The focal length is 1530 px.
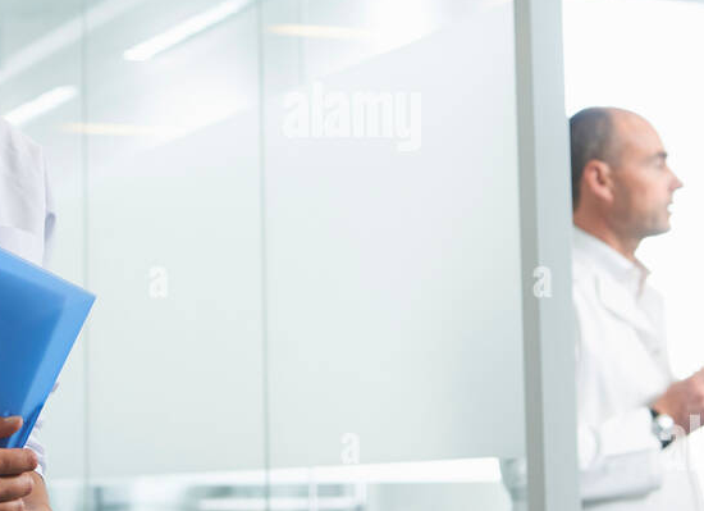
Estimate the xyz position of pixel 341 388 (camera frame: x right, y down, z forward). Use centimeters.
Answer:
(-2, 23, 267)

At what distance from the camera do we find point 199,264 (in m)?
3.01

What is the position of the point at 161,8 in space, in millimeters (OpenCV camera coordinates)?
(-398, -517, 3183)

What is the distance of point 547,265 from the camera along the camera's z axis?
2.34 meters

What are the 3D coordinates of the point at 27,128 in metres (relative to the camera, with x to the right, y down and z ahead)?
(-0.75, -0.29, 3.55)

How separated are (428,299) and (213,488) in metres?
0.75

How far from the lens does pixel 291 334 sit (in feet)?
9.08

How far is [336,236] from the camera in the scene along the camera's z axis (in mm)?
2678

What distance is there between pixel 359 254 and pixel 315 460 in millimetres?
385

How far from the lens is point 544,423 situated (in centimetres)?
233

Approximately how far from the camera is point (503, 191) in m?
2.39

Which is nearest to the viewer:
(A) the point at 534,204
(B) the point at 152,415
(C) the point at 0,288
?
(C) the point at 0,288

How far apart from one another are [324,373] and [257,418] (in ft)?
0.74

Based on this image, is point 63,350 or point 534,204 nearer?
point 63,350

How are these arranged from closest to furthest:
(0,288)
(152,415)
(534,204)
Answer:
(0,288) < (534,204) < (152,415)

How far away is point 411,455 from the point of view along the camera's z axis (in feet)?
8.40

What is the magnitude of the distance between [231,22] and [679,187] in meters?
0.98

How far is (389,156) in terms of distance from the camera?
2.57 metres

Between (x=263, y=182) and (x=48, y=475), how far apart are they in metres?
1.03

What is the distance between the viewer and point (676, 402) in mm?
2685

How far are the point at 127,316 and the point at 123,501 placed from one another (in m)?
0.41

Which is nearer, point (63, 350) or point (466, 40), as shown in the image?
point (63, 350)
